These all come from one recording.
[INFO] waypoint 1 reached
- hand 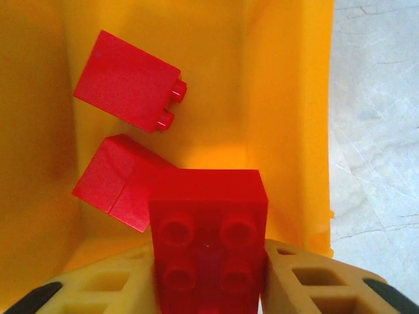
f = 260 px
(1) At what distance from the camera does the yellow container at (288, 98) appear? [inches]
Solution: It's about 3.7 inches away.
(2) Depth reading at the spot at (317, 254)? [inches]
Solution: About 3.1 inches from the camera.
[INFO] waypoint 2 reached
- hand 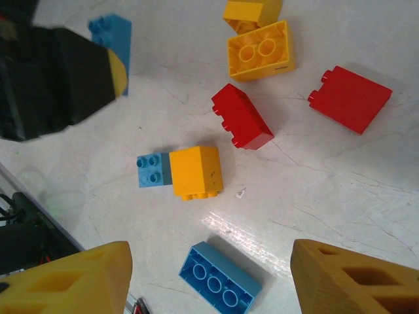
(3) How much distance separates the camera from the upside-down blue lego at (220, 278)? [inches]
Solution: Approximately 8.1 inches.
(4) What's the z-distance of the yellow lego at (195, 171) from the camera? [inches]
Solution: Estimated at 8.2 inches.
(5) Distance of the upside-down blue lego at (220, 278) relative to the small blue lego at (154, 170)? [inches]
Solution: Best guess: 4.5 inches.
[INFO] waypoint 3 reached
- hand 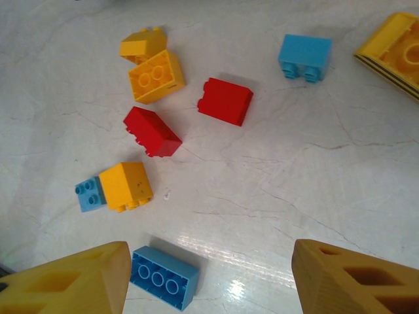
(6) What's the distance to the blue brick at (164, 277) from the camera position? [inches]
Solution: It's 9.1 inches away.
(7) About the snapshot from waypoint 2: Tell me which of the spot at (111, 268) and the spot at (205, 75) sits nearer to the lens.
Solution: The spot at (111, 268) is closer to the camera.
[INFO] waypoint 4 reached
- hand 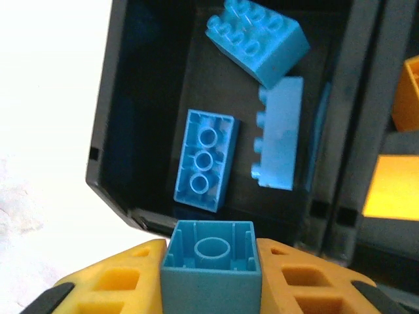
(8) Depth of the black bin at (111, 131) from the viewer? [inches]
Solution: About 5.4 inches from the camera.
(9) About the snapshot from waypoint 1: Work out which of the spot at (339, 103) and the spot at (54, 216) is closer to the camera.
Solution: The spot at (54, 216) is closest.
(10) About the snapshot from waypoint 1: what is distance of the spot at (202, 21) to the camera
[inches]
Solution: About 5.5 inches from the camera.
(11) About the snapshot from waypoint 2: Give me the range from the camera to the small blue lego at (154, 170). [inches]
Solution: Approximately 9.8 inches.
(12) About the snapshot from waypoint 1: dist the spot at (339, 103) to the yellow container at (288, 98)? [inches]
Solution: Around 3.1 inches.
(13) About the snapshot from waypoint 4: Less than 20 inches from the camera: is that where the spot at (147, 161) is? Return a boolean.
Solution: True
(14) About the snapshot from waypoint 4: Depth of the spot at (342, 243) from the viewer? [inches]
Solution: That's 3.9 inches.
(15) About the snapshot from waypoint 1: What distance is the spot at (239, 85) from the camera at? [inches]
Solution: I'd say 5.7 inches.
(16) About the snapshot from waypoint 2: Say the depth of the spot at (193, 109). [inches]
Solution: Around 9.8 inches.
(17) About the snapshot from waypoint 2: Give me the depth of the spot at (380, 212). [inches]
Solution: I'd estimate 6.7 inches.
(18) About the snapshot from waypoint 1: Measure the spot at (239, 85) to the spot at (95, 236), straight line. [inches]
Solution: Approximately 4.8 inches.
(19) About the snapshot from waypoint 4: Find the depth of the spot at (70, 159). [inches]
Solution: 9.6 inches from the camera.
